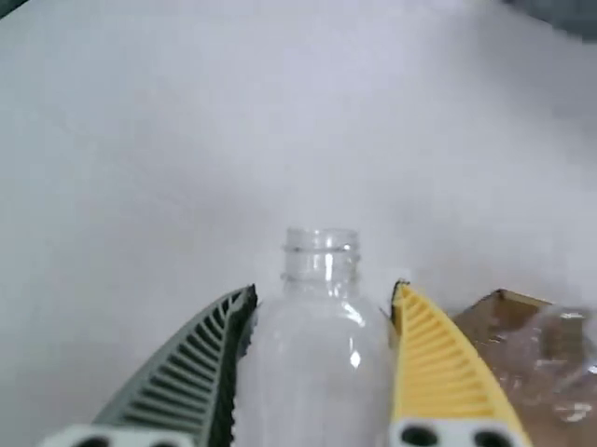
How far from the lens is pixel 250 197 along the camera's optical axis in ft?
0.853

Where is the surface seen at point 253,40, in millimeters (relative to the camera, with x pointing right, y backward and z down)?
(-26, -298, -127)

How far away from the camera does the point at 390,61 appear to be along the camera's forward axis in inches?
11.95

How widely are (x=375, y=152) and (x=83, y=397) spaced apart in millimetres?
220

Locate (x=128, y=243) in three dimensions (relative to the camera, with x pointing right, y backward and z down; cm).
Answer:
(-9.4, -24.6, 1.3)

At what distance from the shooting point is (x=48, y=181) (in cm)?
25.4

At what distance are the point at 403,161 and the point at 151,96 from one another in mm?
171

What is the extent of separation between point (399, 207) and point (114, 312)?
0.180 m

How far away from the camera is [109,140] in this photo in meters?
0.266

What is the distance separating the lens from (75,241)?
0.245 m

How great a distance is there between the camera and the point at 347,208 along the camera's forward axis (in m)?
0.265

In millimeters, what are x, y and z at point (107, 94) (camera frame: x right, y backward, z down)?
(-119, -276, -82)

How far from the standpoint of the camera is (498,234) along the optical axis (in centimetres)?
27.2

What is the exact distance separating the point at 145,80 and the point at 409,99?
0.180 metres

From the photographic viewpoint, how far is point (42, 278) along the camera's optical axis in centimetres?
23.6

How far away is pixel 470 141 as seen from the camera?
29.0 centimetres

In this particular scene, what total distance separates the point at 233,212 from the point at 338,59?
5.36 inches

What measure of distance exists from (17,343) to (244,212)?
0.457ft
